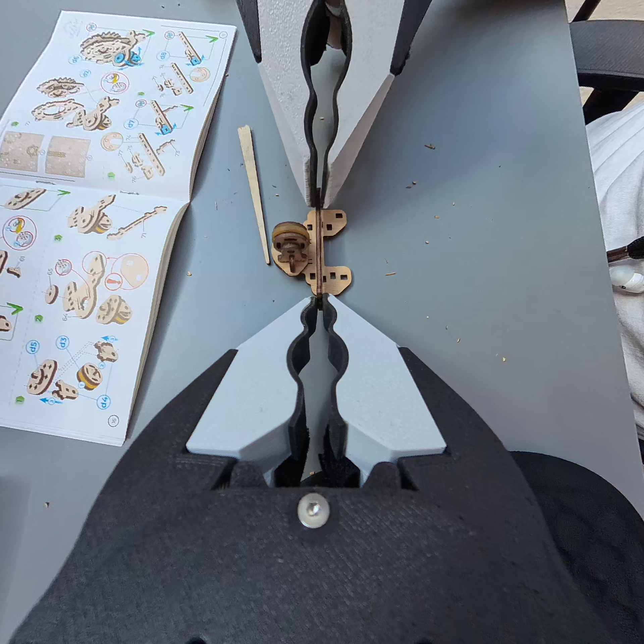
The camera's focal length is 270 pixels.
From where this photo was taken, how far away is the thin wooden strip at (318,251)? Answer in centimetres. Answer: It's 16.3 centimetres away.
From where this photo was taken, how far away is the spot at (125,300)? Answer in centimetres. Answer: It's 15.8 centimetres away.
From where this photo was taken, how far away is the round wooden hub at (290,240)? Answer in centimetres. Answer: It's 14.7 centimetres away.
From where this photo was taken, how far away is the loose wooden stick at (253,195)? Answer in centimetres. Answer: It's 17.8 centimetres away.
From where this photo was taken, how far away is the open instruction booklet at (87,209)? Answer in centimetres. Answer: It's 17.0 centimetres away.
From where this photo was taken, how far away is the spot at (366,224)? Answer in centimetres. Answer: It's 17.6 centimetres away.
